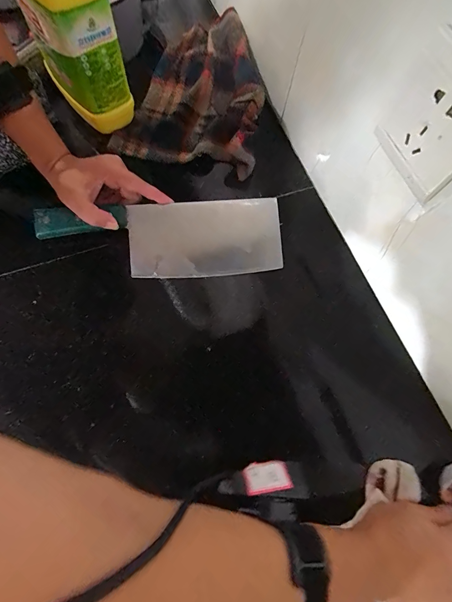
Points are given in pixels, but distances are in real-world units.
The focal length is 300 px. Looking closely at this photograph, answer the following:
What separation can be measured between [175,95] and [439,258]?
1.409 ft

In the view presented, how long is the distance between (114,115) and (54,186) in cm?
13.1

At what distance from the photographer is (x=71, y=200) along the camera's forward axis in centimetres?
34.1

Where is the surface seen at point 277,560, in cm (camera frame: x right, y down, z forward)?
(3.4, 17.0, 19.2)

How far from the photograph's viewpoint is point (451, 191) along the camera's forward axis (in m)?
0.243

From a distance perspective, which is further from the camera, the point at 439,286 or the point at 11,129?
the point at 11,129

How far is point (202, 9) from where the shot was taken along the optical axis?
0.614 m

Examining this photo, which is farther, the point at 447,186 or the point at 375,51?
the point at 375,51

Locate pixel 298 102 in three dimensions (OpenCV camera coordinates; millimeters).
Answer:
(99, -270, 407)

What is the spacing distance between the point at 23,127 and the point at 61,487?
0.372 meters

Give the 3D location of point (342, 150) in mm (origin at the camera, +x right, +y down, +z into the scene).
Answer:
(137, -176, 351)

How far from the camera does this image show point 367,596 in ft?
0.711

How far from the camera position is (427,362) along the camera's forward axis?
0.330 m

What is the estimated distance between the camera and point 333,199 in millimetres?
396

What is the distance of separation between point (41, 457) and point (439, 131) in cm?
34.7

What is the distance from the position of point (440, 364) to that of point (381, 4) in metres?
0.338

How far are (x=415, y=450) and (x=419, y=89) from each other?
345 millimetres

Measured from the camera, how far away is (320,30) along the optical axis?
334 millimetres

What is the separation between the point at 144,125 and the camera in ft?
1.396

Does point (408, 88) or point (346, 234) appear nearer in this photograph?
point (408, 88)

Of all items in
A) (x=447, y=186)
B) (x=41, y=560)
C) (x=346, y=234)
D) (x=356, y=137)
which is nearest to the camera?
(x=41, y=560)

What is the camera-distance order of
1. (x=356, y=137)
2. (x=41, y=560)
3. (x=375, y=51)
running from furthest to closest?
(x=356, y=137) > (x=375, y=51) > (x=41, y=560)

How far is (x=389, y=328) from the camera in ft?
1.195
